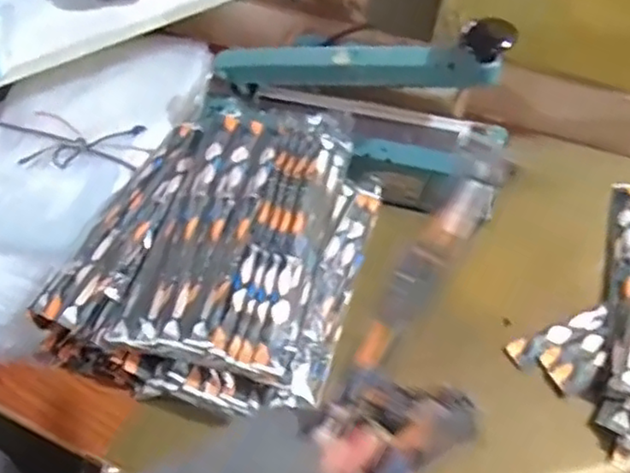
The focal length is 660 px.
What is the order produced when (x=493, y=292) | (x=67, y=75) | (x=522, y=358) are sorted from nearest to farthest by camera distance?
1. (x=522, y=358)
2. (x=67, y=75)
3. (x=493, y=292)

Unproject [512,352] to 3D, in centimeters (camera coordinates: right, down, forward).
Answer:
(16.9, 10.0, 57.2)

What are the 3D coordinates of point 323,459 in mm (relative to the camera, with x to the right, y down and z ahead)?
(4, 103, 305)

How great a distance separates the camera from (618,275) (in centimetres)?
60.5

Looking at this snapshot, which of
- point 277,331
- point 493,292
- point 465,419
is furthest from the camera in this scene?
point 493,292

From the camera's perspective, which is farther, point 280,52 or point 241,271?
point 280,52

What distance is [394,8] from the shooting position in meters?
1.926

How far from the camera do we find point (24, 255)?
60.8cm

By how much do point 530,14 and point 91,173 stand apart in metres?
0.453

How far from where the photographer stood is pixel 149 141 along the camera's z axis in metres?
0.677

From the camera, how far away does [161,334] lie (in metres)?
0.514

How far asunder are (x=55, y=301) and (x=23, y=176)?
0.164 meters

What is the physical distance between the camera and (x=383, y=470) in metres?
0.301

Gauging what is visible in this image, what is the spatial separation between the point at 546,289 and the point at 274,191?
16.46 inches

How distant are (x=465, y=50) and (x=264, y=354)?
0.296 meters

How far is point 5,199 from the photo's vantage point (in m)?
0.627

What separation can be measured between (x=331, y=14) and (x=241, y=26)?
0.358 feet

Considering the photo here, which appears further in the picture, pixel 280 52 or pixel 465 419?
pixel 280 52

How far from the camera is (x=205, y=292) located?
52.5cm

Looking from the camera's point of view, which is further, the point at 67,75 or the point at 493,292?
the point at 493,292

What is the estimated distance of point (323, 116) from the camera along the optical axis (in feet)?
2.108

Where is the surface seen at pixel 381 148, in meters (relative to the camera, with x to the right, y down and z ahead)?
(0.064, -0.085, 0.635)
